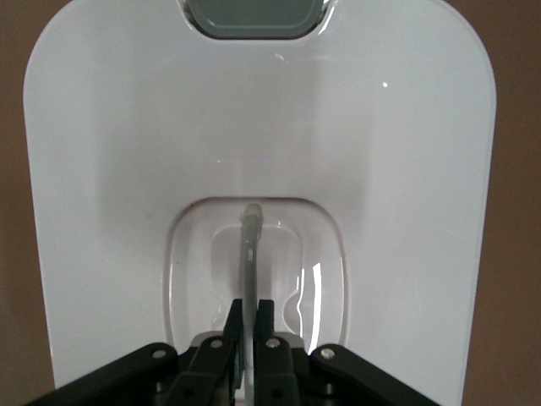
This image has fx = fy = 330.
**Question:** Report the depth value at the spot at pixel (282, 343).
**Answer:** about 120mm

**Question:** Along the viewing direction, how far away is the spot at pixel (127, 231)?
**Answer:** about 170mm

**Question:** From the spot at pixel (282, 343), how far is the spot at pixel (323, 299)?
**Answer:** about 56mm

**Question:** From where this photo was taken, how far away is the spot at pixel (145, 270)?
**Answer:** about 173mm

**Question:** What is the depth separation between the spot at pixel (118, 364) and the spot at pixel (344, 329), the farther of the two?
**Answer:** about 69mm

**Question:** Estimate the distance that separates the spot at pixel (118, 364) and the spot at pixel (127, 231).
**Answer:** about 80mm

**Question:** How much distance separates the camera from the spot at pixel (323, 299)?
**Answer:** about 171mm

